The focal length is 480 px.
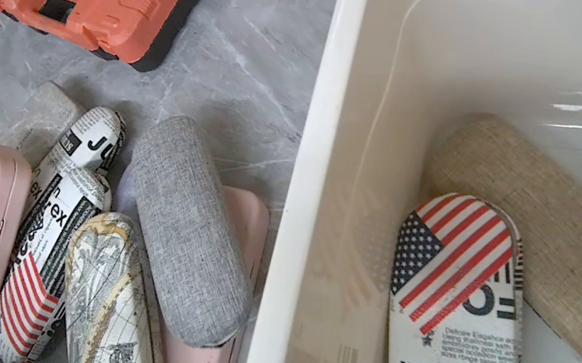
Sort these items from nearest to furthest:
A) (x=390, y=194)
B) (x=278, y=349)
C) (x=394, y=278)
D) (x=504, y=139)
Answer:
(x=278, y=349) < (x=390, y=194) < (x=394, y=278) < (x=504, y=139)

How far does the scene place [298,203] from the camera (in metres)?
0.173

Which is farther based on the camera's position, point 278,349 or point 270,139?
point 270,139

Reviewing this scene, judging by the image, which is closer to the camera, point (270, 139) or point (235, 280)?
point (235, 280)

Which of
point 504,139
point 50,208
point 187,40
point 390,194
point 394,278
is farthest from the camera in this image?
point 187,40

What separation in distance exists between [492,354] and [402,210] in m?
0.081

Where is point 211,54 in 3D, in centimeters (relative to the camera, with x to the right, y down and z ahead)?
(-7.7, -11.4, 44.7)

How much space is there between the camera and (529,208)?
0.278 metres

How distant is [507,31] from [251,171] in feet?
0.673

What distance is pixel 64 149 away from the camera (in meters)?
0.410

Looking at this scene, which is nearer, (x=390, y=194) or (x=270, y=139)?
(x=390, y=194)

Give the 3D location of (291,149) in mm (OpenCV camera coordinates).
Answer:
(-2, -25, 386)

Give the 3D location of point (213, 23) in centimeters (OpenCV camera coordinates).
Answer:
(-7.9, -14.7, 46.1)

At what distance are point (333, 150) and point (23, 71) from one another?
19.51 inches

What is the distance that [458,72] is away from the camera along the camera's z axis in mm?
299

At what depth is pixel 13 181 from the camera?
14.33 inches

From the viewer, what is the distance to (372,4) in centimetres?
20.0

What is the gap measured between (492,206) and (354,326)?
107mm

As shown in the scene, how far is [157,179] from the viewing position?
0.333 m

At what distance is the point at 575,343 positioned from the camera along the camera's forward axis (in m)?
0.257

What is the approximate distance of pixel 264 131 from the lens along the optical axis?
15.71 inches

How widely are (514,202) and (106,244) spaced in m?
0.255

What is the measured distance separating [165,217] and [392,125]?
0.531 ft
